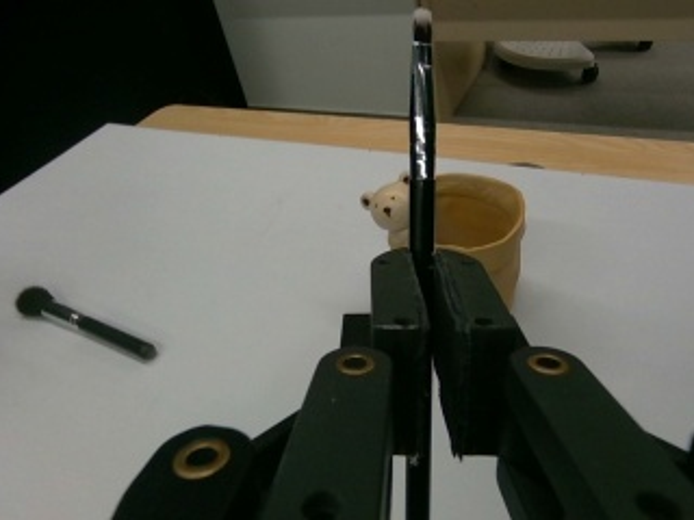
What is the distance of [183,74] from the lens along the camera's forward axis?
4.992ft

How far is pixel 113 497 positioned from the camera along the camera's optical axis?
26.5 cm

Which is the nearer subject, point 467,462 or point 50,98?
point 467,462

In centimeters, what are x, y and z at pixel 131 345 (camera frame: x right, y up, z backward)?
(-14.8, -5.9, -33.4)

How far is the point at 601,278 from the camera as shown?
0.299 metres

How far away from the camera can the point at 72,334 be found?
0.369 metres

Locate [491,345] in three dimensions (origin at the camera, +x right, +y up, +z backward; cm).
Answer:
(2.4, -1.4, -7.6)

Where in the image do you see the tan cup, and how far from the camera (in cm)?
(480, 232), 29.6 cm

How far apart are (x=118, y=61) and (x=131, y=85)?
2.77 inches

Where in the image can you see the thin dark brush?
(421,131)

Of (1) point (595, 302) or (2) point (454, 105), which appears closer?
(1) point (595, 302)

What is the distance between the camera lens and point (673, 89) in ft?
4.991

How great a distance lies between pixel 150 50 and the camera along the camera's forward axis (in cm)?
143.6

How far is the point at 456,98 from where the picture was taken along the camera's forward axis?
1.682 m

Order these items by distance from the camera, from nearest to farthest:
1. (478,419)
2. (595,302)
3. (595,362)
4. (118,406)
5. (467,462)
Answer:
(478,419)
(467,462)
(595,362)
(595,302)
(118,406)

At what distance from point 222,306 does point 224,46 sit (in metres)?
1.426

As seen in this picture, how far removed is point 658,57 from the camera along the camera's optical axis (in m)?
1.699

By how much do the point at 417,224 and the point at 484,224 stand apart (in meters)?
0.194

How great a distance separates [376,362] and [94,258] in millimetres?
429
